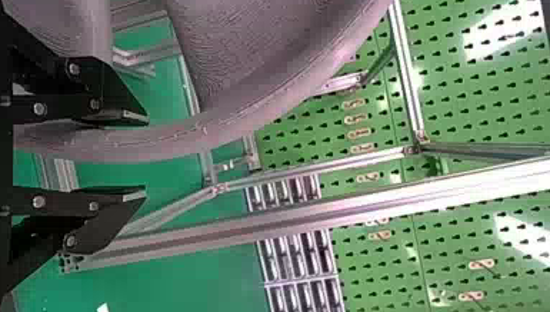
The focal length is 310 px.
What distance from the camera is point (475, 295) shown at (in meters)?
1.009

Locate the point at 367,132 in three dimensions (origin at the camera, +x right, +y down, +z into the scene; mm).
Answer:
(309, -79, 1031)

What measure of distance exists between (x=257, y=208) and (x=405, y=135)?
536mm

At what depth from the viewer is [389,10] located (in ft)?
1.902

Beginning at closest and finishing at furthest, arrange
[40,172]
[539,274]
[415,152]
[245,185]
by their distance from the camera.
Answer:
[40,172], [415,152], [245,185], [539,274]

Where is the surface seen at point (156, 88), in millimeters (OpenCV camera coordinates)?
(-204, -117, 527)

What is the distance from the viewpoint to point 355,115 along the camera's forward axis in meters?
1.033

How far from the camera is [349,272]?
41.62 inches

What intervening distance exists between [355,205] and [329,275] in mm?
754

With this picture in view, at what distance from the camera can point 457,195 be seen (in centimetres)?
21.9

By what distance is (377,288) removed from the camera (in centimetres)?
104.8

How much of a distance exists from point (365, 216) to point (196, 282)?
382 mm

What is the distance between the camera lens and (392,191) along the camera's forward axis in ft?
0.738

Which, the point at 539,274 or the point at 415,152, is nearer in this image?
the point at 415,152

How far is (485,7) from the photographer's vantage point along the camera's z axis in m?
0.968

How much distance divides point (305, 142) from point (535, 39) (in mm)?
779

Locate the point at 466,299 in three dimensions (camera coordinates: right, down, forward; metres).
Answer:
(0.631, 0.474, 1.012)

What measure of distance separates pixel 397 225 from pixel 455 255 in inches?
8.14

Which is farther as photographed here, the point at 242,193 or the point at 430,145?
the point at 242,193

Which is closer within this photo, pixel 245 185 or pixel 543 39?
pixel 245 185

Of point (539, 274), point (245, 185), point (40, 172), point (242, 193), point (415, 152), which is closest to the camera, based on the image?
point (40, 172)

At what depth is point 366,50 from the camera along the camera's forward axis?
1.019 meters

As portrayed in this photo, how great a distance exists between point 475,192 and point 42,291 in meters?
0.338
